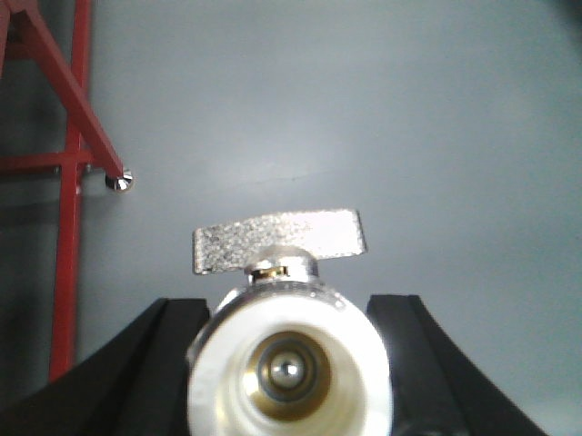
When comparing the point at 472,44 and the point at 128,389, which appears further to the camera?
the point at 472,44

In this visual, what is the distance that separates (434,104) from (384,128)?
0.630ft

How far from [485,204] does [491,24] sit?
700mm

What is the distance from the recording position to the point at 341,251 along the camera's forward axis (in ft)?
0.535

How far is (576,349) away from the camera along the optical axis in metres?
1.113

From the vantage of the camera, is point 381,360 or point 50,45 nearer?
point 381,360

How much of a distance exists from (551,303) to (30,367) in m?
1.353

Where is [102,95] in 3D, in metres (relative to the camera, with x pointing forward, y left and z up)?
(1.405, 0.554, 0.319)

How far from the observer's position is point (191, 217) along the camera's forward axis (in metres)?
1.274

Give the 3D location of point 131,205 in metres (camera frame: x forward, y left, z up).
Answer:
(1.270, 0.421, -0.022)

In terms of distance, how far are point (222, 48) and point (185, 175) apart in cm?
47.0

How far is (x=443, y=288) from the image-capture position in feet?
4.003

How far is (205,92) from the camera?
141.4cm

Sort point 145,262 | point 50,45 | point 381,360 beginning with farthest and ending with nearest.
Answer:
1. point 145,262
2. point 50,45
3. point 381,360

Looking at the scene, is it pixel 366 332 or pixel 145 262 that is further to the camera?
pixel 145 262

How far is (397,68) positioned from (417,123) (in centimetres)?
21.6

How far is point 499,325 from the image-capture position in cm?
119.0

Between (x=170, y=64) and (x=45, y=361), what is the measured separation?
3.025ft

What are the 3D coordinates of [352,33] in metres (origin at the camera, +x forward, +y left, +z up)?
(1.536, -0.245, 0.563)

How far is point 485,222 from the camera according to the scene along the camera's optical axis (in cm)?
129.5

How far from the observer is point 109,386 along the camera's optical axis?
9.7cm

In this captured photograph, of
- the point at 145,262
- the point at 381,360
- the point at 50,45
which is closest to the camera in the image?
the point at 381,360

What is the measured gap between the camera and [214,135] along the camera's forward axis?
4.456 feet
